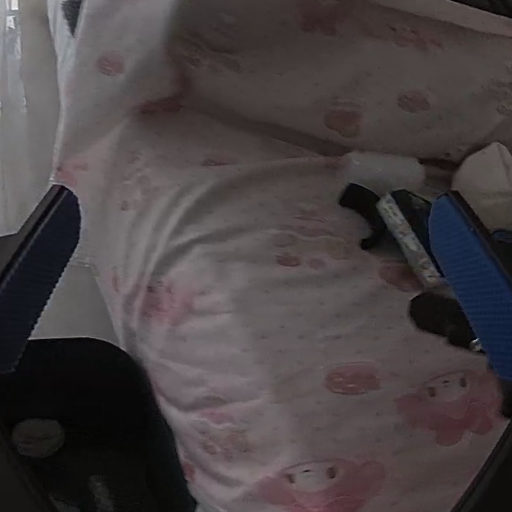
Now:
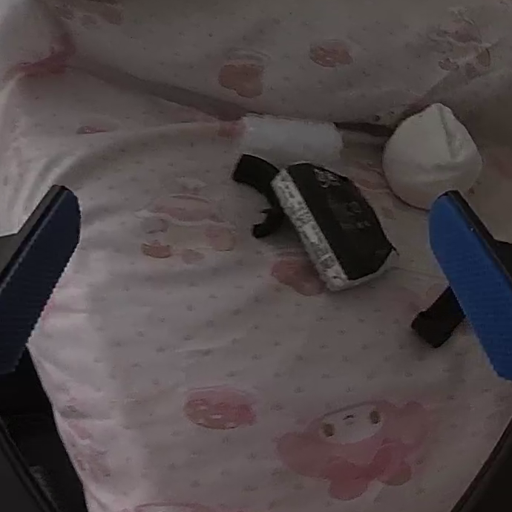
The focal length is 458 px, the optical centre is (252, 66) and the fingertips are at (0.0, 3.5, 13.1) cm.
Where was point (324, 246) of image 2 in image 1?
[422, 252]
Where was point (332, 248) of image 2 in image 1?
[428, 254]
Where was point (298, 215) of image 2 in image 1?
[400, 229]
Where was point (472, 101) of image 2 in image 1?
out of view
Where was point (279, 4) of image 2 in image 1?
[369, 59]
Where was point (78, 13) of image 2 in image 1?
[205, 62]
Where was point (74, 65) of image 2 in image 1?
[188, 105]
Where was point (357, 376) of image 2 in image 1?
[449, 351]
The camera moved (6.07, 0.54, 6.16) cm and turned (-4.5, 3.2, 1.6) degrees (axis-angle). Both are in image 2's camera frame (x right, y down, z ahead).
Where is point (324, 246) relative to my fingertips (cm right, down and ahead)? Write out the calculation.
Same point in image 1: (422, 252)
Lens distortion: too large to triangulate
Estimated depth ≈ 21.3 cm
Right of the camera ≈ 3.6 cm
Down from the camera ≈ 9.0 cm
From the fingertips = (right, down, depth) − fingertips = (3.6, 9.0, 21.3) − (0.0, 3.5, 13.1) = (3.6, 5.5, 8.2) cm
Between the fingers? no
